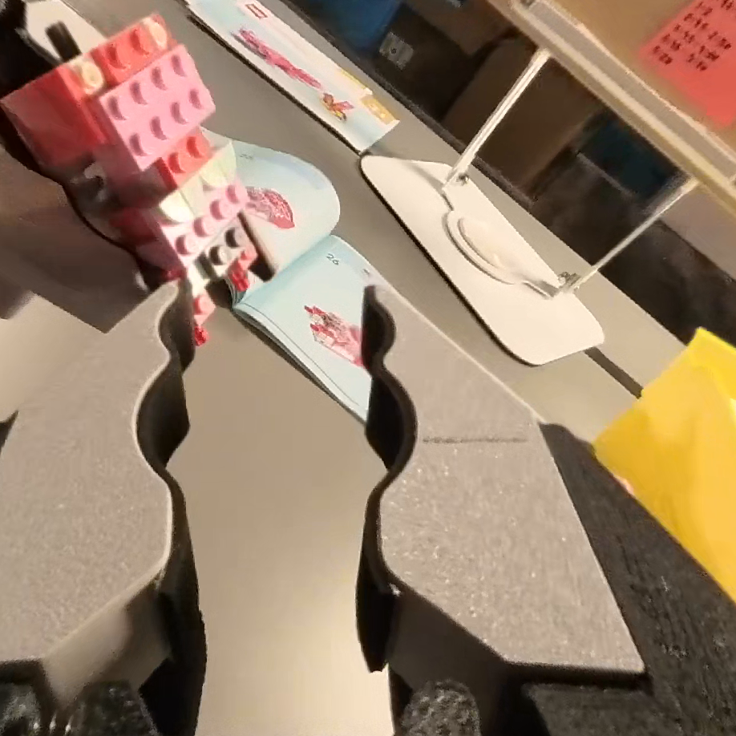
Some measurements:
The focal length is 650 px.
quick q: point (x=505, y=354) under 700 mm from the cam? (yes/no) Yes
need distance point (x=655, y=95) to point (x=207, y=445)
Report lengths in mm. Looks like 367 mm.
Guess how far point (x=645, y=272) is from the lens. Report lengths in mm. Roughly 3254 mm from the viewpoint.
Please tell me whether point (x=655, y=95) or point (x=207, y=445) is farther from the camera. Point (x=655, y=95), I'd say.
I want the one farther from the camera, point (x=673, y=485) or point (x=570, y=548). I'd go with point (x=673, y=485).
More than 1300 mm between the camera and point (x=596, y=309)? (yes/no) No
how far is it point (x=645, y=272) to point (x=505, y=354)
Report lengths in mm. Around 3048 mm.
